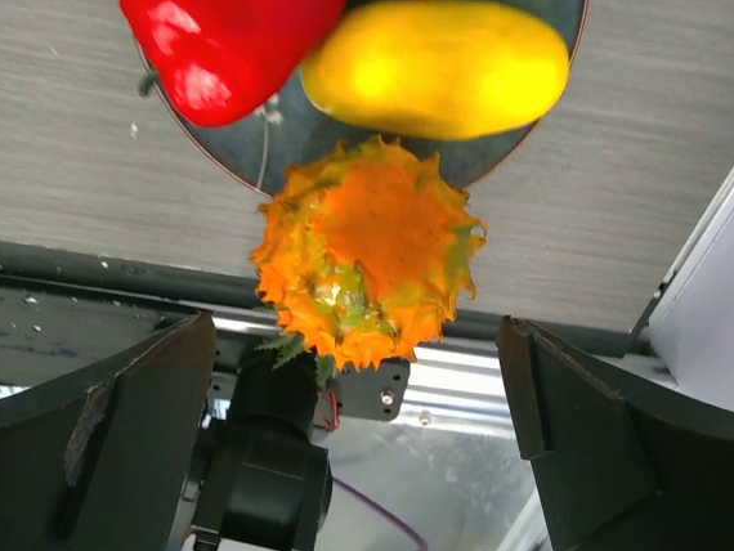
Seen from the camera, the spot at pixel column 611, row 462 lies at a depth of 8.6 cm.
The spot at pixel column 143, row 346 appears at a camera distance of 11.1 cm.
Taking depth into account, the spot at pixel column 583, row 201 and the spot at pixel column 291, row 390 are 23.2 cm apart.
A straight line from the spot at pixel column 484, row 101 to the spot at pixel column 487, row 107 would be 0.3 cm long.
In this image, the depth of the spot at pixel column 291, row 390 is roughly 35.8 cm.
